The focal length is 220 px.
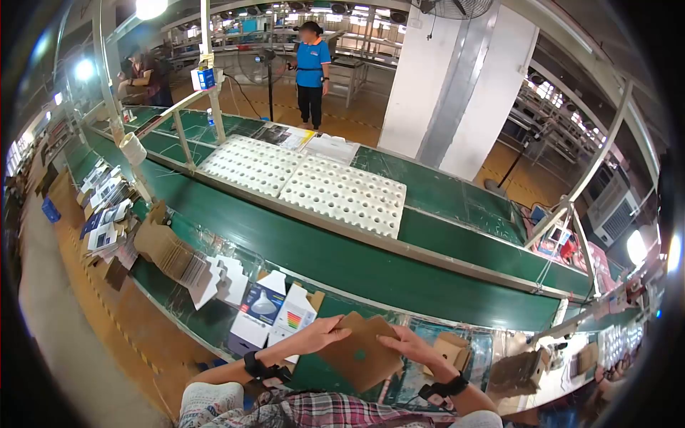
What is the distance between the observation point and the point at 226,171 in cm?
103.2

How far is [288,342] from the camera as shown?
30.2 centimetres

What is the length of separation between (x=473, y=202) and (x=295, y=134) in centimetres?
119.0

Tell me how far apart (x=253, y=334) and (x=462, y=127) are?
2.323m

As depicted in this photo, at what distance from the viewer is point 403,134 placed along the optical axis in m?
2.183

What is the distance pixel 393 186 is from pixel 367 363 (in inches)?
33.84

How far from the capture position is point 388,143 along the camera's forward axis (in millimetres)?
2346

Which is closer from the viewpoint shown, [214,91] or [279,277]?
[279,277]

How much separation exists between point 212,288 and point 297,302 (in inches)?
11.61

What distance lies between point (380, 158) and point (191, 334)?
1.273 m

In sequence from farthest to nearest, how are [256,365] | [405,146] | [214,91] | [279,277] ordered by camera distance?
[405,146], [214,91], [279,277], [256,365]

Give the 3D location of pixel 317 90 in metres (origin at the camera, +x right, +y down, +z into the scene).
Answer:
(-0.232, -1.259, 2.182)

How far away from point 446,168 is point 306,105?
1793 mm

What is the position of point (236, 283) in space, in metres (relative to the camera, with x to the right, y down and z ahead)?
(-0.364, 0.279, 0.686)

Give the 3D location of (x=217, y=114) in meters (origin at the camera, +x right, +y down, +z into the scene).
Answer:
(-0.680, -0.506, 1.019)

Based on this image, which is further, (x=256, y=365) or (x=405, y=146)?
(x=405, y=146)

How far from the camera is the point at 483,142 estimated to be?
187.6 centimetres

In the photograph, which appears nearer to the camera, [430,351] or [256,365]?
[256,365]

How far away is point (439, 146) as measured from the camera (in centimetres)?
216.4

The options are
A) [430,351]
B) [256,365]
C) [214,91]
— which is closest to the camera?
[256,365]

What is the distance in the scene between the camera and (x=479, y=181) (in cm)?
235.4

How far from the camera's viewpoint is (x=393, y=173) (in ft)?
3.948

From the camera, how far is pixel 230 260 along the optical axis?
74.1 centimetres
